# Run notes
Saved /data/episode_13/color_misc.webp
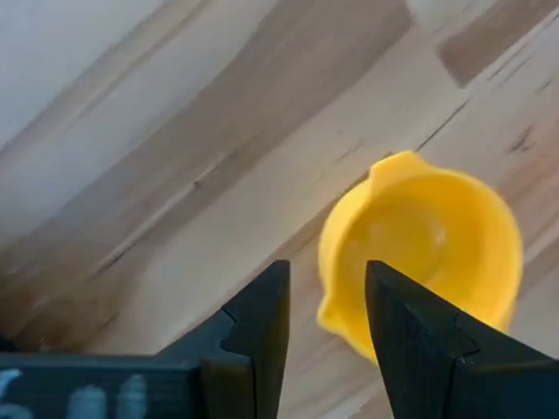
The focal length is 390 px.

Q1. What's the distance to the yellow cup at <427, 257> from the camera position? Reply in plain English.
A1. The distance from the camera to the yellow cup at <427, 257> is 16.7 centimetres.

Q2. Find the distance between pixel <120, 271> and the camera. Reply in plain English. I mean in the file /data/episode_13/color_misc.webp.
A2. Seen from the camera, pixel <120, 271> lies at a depth of 15.9 centimetres.

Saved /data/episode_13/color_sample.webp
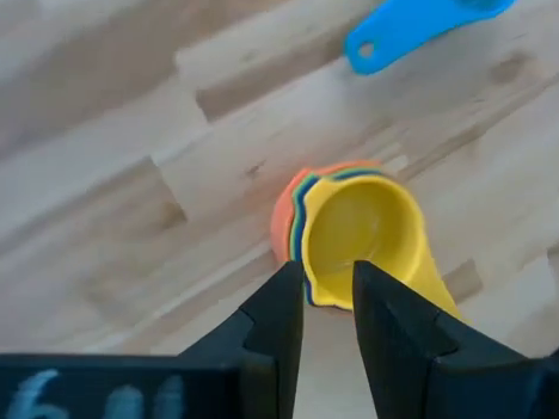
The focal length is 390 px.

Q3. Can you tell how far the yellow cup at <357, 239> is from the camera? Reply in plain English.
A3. Looking through the camera, the yellow cup at <357, 239> is about 23.3 centimetres away.

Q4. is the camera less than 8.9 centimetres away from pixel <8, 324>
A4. No.

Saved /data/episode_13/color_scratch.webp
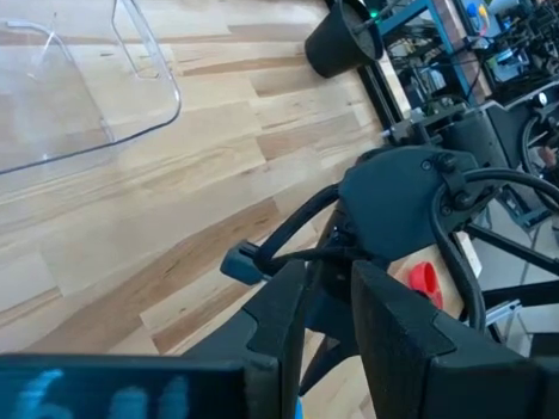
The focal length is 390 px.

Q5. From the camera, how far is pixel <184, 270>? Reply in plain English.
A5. The z-distance from the camera to pixel <184, 270> is 40.5 centimetres.

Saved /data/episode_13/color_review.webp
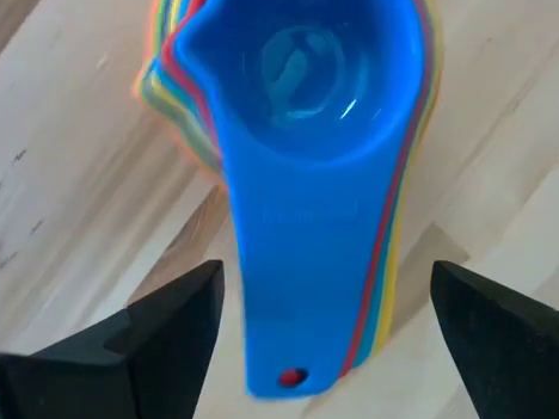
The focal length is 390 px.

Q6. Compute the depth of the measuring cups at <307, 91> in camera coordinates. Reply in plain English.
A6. The measuring cups at <307, 91> have a depth from the camera of 10.2 centimetres.

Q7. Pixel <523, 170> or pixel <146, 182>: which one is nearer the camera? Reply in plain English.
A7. Checking pixel <523, 170> against pixel <146, 182>, the one with less depth is pixel <146, 182>.

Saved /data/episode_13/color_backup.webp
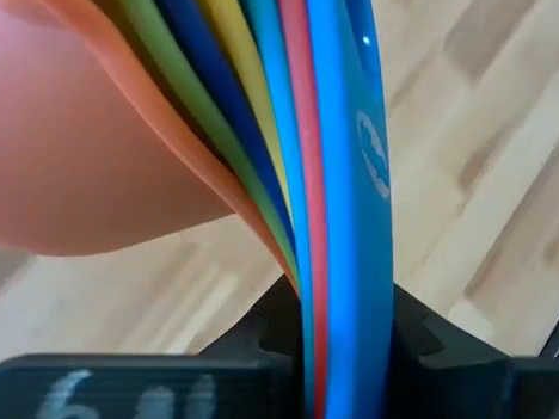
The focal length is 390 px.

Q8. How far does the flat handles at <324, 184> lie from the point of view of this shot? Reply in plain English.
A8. The depth at the flat handles at <324, 184> is 6.2 centimetres.

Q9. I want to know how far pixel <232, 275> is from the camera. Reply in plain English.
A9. From the look of it, pixel <232, 275> is 21.9 centimetres from the camera.

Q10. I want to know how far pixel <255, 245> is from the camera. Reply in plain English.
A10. Relative to the camera, pixel <255, 245> sits at a depth of 22.3 centimetres.

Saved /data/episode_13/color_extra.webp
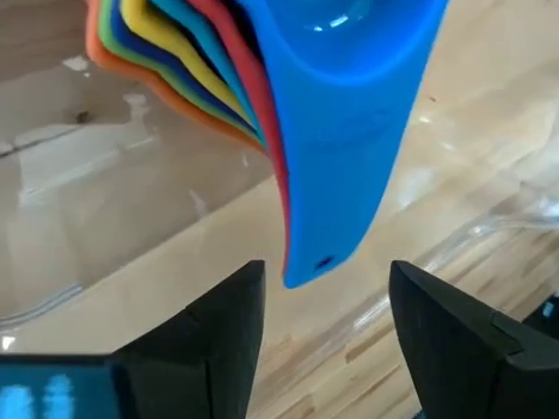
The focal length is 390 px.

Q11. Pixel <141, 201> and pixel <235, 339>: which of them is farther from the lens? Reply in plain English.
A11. Of pixel <141, 201> and pixel <235, 339>, the more distant from the viewpoint is pixel <141, 201>.

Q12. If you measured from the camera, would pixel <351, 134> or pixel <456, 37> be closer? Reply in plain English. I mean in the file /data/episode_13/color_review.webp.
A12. Comparing how far pixel <351, 134> and pixel <456, 37> are from the camera, the nearer is pixel <351, 134>.

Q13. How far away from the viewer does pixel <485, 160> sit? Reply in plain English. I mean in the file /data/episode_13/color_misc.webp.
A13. The photo places pixel <485, 160> at a depth of 16.9 centimetres.

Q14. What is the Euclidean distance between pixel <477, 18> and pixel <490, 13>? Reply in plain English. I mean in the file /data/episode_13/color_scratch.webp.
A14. A straight line from pixel <477, 18> to pixel <490, 13> would be 35.6 centimetres long.

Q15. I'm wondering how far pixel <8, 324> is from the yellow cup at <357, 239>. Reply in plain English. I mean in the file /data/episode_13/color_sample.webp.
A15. The distance of the yellow cup at <357, 239> from pixel <8, 324> is about 20.5 centimetres.

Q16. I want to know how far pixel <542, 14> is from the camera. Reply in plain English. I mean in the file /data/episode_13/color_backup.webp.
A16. Along the camera's viewing axis, pixel <542, 14> is 29.3 centimetres out.

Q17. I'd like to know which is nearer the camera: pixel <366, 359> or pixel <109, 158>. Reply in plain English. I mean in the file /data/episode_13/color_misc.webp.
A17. Depth-wise, of pixel <366, 359> and pixel <109, 158>, the nearer is pixel <109, 158>.

